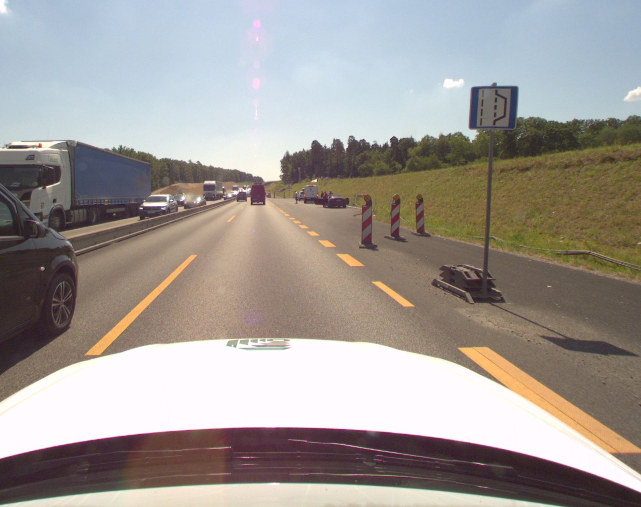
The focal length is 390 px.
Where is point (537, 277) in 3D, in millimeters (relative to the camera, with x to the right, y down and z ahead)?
(3731, 354, 7806)

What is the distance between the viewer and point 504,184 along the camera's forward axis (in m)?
21.2

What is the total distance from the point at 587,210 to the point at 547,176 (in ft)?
16.5

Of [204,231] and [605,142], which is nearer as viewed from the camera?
[204,231]

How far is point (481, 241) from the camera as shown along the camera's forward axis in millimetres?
14270

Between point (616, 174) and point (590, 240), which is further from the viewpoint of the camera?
point (616, 174)

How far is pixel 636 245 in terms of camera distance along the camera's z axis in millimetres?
10686

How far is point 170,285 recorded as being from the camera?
6.53m

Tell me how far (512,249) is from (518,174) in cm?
1099

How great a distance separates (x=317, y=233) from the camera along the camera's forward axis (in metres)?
14.9

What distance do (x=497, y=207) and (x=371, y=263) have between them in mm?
12389

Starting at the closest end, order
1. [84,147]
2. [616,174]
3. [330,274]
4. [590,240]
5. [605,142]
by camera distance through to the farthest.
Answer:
[330,274] < [590,240] < [616,174] < [84,147] < [605,142]

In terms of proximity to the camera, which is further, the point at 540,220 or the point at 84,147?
the point at 84,147

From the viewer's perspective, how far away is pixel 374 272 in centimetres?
790

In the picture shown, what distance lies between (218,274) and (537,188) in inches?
628

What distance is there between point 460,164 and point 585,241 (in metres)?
18.0

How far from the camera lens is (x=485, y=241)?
14083mm

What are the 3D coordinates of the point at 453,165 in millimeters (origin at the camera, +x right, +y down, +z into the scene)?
(10204, -6950, 32359)

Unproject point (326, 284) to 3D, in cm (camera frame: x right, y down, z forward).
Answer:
(4, 49, 681)

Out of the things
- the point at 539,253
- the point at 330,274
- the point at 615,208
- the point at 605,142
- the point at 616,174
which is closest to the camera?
the point at 330,274

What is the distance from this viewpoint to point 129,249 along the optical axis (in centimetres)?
1040

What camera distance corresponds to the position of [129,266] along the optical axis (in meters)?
7.93

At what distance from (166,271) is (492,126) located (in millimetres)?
6179
